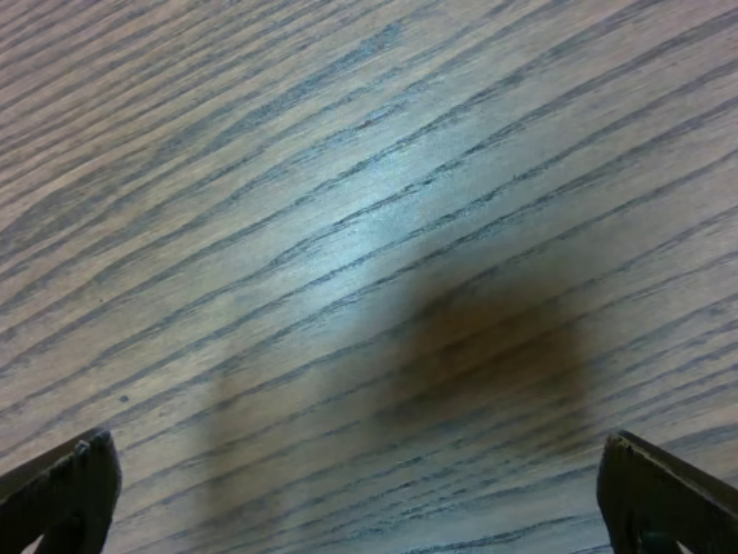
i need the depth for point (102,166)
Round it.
Its depth is about 14 centimetres.
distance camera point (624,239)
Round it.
I'd estimate 12 centimetres.
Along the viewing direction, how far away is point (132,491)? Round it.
Its depth is about 14 centimetres.
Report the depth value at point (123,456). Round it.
It's 14 centimetres away.
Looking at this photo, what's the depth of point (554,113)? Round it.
Point (554,113) sits about 12 centimetres away.
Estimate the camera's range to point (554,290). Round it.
About 12 centimetres from the camera.
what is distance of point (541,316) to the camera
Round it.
It's about 12 centimetres away.
